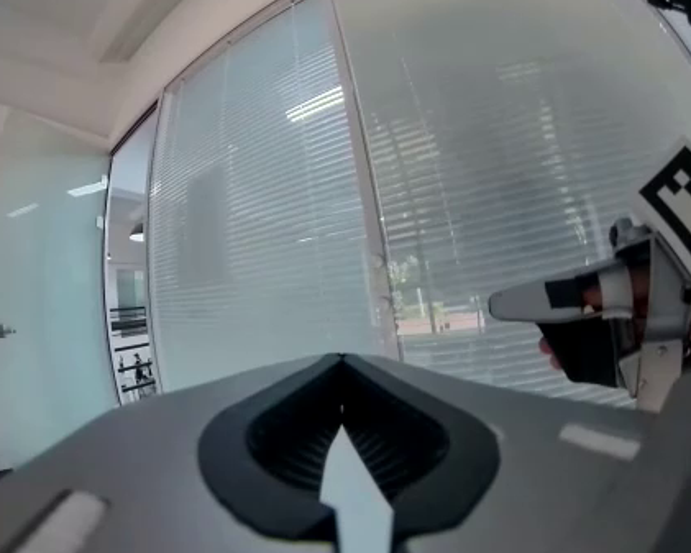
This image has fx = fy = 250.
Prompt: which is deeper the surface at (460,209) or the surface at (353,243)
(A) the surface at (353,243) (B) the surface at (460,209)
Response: A

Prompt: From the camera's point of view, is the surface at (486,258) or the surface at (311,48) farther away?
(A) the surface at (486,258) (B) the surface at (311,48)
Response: B

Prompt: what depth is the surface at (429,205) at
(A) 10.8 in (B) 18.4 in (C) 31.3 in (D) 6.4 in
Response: B

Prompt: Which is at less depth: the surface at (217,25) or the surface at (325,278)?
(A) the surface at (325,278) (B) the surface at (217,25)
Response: A

